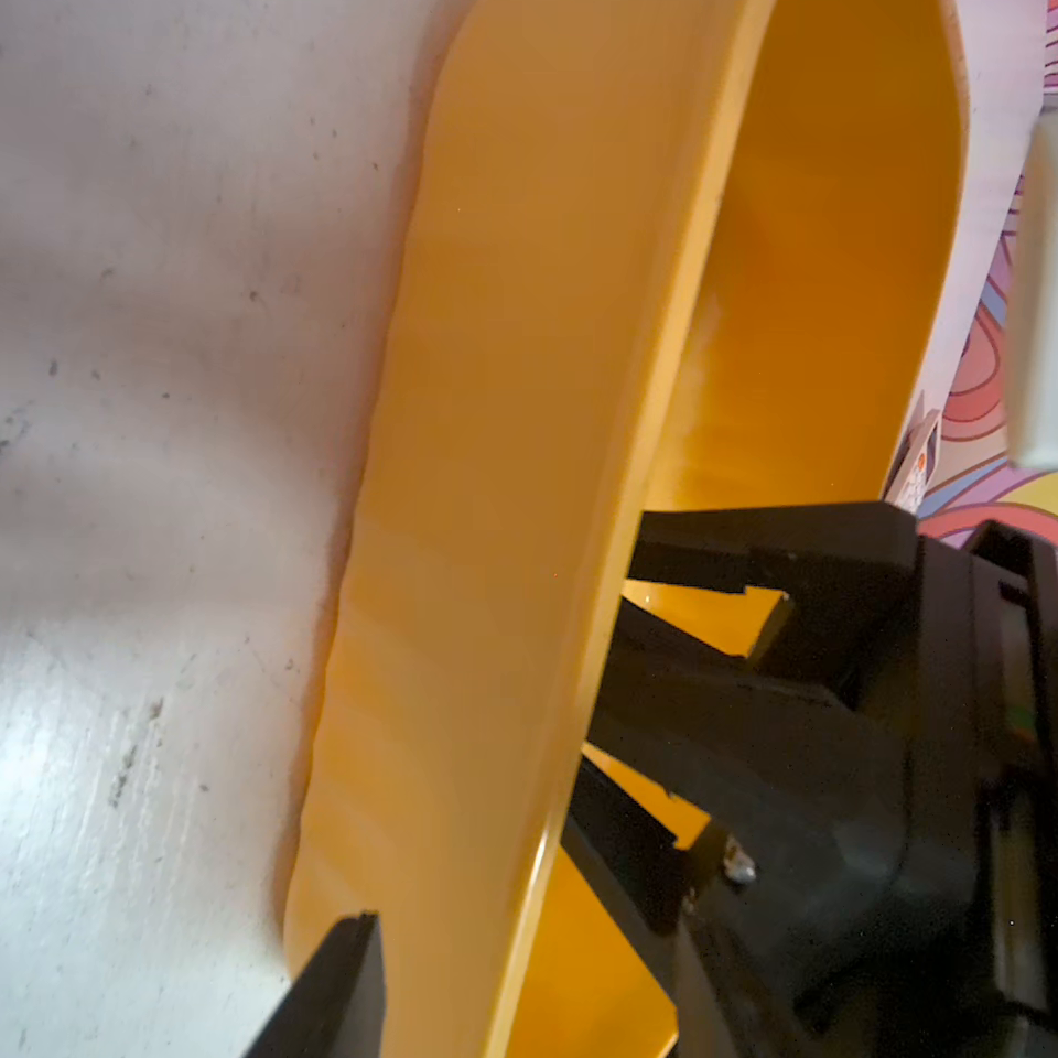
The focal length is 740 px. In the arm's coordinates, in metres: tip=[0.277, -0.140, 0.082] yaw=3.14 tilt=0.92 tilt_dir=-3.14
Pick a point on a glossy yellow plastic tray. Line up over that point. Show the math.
Glossy yellow plastic tray: at (680, 233)
Spot straight below the gripper: (214, 731)
Gap right in the picture ≈ 0.038 m
Gap up in the picture ≈ 0.080 m
Picture right, in the arm's axes = (cos(yaw), sin(yaw)) = (cos(3.14), sin(3.14)) = (-1.000, 0.002)
Picture up, in the arm's axes = (-sin(yaw), cos(yaw)) = (-0.002, -1.000)
Move = gap right × picture right + gap up × picture up = 0.038 × (-1.000, 0.002) + 0.080 × (-0.002, -1.000) = (-0.038, -0.080) m
Target = tip + move = (0.277, -0.140) + (-0.038, -0.080) = (0.239, -0.220) m
Length of the move = √((-0.038)² + (-0.080)²) = 0.089 m
Lined up before the move (within 0.02 m)? 0.089 ≥ 0.02, so no
